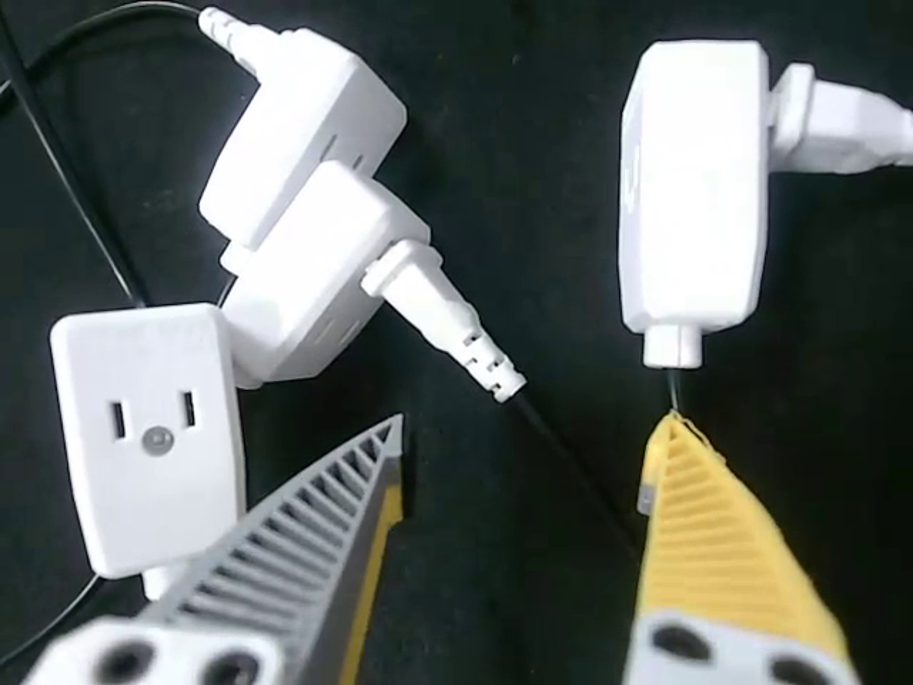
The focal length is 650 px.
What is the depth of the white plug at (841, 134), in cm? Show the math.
True span ≈ 1.6 cm
Edges: (841, 84), (841, 173)
Span in the image = 173 - 84 = 89 px
Depth = focal length · true span / span in the image = 650 · 1.6 / 89 = 11.7 cm
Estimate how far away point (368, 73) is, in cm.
14.2
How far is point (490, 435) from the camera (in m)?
0.145
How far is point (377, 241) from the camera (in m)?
0.131
